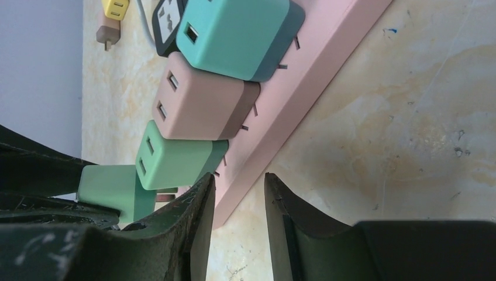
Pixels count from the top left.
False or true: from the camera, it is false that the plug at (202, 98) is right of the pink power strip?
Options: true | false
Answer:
true
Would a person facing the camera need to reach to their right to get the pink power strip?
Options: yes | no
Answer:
no
